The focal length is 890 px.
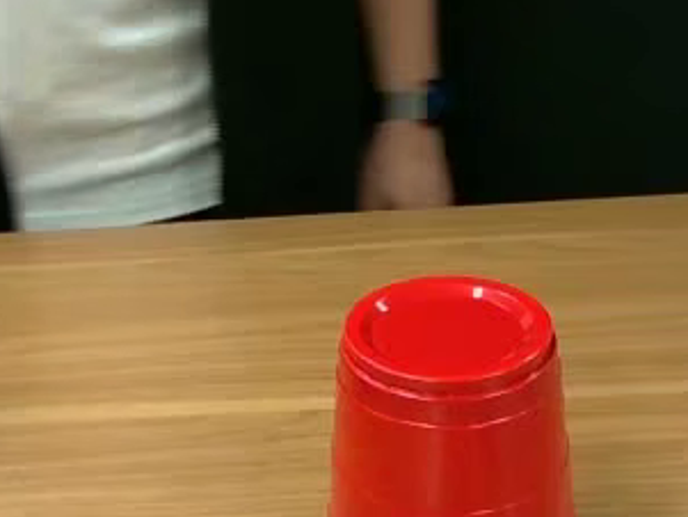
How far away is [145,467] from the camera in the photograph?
39.3cm

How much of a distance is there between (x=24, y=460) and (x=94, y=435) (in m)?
0.03

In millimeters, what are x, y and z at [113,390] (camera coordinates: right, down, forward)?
(-119, 68, 452)

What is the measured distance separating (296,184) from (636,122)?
36.2 cm

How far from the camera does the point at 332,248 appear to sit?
1.935ft

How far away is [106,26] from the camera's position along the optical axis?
0.62 meters

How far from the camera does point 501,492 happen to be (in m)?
0.25

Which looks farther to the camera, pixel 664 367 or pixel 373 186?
pixel 373 186

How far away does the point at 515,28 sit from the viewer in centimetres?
81.0

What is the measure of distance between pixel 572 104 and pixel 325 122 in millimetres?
285

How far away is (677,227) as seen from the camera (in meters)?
0.58

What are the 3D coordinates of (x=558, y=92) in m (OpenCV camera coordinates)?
(0.199, -0.155, 0.835)

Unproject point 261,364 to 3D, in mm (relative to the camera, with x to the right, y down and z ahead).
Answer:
(-43, 55, 464)

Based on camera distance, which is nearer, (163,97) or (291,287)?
(291,287)

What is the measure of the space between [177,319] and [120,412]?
3.65 inches

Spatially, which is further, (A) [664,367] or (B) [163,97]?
(B) [163,97]

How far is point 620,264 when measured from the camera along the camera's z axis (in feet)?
1.77

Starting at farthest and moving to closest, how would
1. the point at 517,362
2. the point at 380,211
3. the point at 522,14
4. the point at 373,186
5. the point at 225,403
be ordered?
1. the point at 522,14
2. the point at 373,186
3. the point at 380,211
4. the point at 225,403
5. the point at 517,362

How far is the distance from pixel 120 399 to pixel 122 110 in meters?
0.28

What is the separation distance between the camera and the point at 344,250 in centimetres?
58.5

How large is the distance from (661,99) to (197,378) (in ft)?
1.90

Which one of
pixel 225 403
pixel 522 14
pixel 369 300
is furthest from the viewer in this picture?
pixel 522 14

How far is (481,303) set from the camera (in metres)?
0.28
